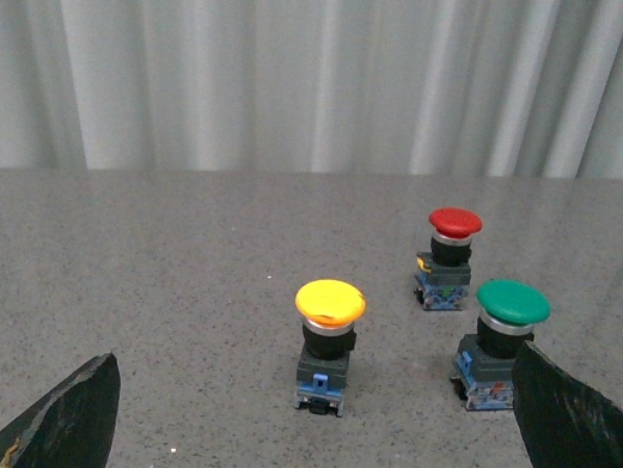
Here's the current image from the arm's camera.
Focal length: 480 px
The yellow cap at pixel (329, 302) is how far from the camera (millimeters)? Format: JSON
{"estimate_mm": 259}
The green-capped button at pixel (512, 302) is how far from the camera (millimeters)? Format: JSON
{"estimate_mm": 263}
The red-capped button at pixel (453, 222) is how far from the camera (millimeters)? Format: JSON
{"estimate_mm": 353}
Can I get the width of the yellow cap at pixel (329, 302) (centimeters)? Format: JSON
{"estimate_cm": 3.7}
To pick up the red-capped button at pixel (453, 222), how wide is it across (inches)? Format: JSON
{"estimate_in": 1.5}
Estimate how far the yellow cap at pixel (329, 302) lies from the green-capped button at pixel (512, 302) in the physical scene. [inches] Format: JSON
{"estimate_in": 4.0}
